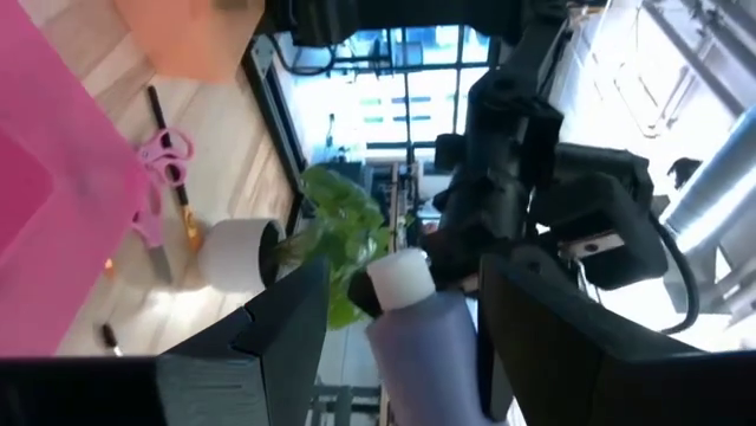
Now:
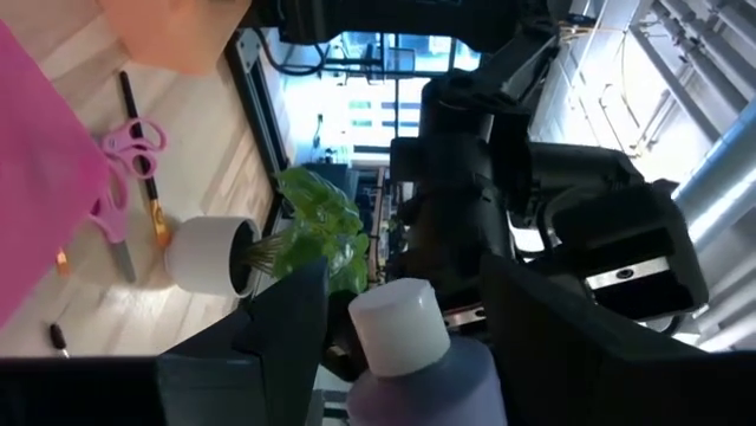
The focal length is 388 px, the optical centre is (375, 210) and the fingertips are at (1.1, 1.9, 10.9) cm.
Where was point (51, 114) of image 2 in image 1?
[97, 131]
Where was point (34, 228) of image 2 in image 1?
[87, 237]
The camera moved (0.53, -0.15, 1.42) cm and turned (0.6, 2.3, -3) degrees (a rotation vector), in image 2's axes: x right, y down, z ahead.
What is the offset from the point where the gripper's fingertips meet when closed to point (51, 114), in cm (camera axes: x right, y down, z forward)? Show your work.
Match in image 1: (97, 131)
Lens distortion: small
Corrected for the turn = (97, 131) rotated by (-0.6, -2.3, 3) degrees = (78, 118)
Parallax in x = 78 - 51 = 27 px
Pixels from centre = 78 - 375 = -297 px
Depth = (focal length * move right - pixels from centre * move ahead) / parallax = (388 * 0.53 - (-297) * 1.42) / 27 = (205.64 - (-421.74)) / 27 = 627.38 / 27 = 23.2 cm
Right of the camera: about -19.7 cm
Down from the camera: about -5.8 cm
Offset = (right, down, depth) - fingertips = (-19.7, -5.8, 23.2) - (1.1, 1.9, 10.9) = (-20.8, -7.7, 12.3) cm
Is that point where the fingertips would close? no
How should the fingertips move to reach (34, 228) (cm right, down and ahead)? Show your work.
Match in image 1: (87, 237)
Lens distortion: small
Corrected for the turn = (87, 237) rotated by (-0.6, -2.3, 3) degrees = (61, 226)
Parallax in x = 61 - 34 = 27 px
Pixels from centre = 61 - 375 = -314 px
Depth = (focal length * move right - pixels from centre * move ahead) / parallax = (388 * 0.53 - (-314) * 1.42) / 27 = (205.64 - (-445.88)) / 27 = 651.52 / 27 = 24.1 cm
Right of the camera: about -21.5 cm
Down from the camera: about 1.2 cm
Offset = (right, down, depth) - fingertips = (-21.5, 1.2, 24.1) - (1.1, 1.9, 10.9) = (-22.6, -0.7, 13.2) cm
Is that point where the fingertips would close? no
